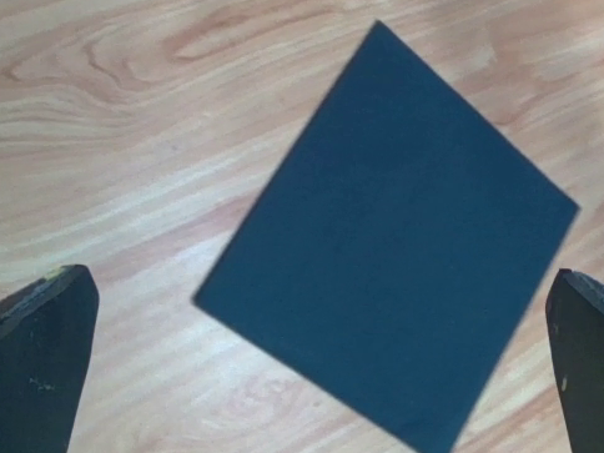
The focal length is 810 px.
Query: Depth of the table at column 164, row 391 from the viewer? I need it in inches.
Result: 17.2
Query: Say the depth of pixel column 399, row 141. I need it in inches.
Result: 19.4
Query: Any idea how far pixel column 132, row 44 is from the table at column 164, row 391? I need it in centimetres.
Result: 18.4
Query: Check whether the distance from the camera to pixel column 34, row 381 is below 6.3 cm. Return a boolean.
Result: False
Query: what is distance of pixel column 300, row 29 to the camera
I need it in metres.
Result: 0.462
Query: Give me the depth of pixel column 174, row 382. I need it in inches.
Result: 17.3
